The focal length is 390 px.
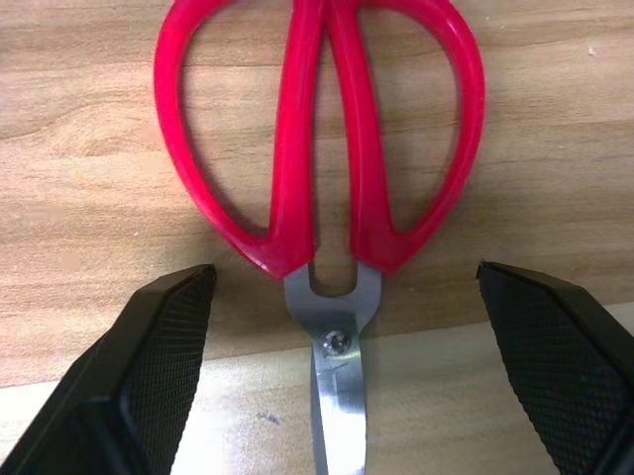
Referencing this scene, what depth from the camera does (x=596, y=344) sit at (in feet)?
0.21

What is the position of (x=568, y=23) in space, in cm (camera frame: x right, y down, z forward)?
(7.4, -6.5, 11.4)

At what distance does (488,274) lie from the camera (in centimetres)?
9.2

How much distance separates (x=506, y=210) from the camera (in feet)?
0.36

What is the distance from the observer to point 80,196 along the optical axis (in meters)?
0.10

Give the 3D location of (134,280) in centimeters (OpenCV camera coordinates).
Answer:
(-4.8, 1.1, 10.2)

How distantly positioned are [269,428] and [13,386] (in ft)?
0.22

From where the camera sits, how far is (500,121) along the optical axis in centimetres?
11.1

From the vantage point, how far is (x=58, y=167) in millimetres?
102

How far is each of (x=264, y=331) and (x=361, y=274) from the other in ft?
0.10

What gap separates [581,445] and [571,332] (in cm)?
1.9

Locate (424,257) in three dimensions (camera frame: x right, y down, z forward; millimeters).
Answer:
(29, 5, 106)

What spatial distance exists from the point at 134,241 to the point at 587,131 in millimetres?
133

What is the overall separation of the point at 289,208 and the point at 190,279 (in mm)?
30

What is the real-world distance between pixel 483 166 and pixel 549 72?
3.6 centimetres

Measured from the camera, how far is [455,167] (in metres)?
0.10

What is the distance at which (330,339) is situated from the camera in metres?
0.10

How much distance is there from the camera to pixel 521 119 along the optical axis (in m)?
0.11
